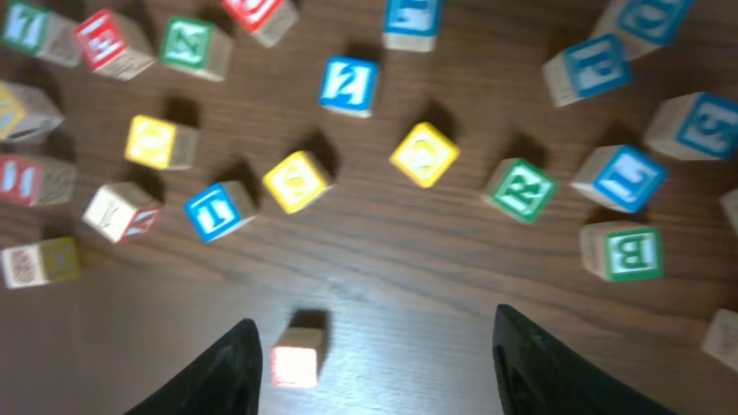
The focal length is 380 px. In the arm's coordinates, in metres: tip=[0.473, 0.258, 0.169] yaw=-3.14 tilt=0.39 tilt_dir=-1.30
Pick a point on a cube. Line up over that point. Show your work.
Cube: at (519, 191)
Where the gripper would land: (392, 242)
Offset right in the picture ~ 0.077 m
Offset up in the picture ~ 0.037 m
Picture right, in the arm's axes = (cos(yaw), sin(yaw)) = (cos(-3.14), sin(-3.14)) = (-1.000, -0.002)
Picture up, in the arm's axes = (-sin(yaw), cos(yaw)) = (0.002, -1.000)
Move = offset right * picture right + offset up * picture up = 0.077 * (-1.000, -0.002) + 0.037 * (0.002, -1.000) = (-0.077, -0.037) m
Target = tip + move = (0.473, 0.258) + (-0.077, -0.037) = (0.396, 0.221) m
Length of the move = sqrt((-0.077)**2 + (-0.037)**2) = 0.085 m
Lined up before moving (within 0.02 m)? 0.085 >= 0.02, so no
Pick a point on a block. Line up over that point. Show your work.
Block: at (588, 69)
Where the gripper would land: (392, 242)
Offset right in the picture ~ 0.112 m
Offset up in the picture ~ 0.108 m
Picture right, in the arm's axes = (cos(yaw), sin(yaw)) = (cos(-3.14), sin(-3.14)) = (-1.000, -0.002)
Picture up, in the arm's axes = (-sin(yaw), cos(yaw)) = (0.002, -1.000)
Move = offset right * picture right + offset up * picture up = 0.112 * (-1.000, -0.002) + 0.108 * (0.002, -1.000) = (-0.112, -0.108) m
Target = tip + move = (0.473, 0.258) + (-0.112, -0.108) = (0.361, 0.150) m
Length of the move = sqrt((-0.112)**2 + (-0.108)**2) = 0.156 m
Lined up before moving (within 0.02 m)? 0.156 >= 0.02, so no
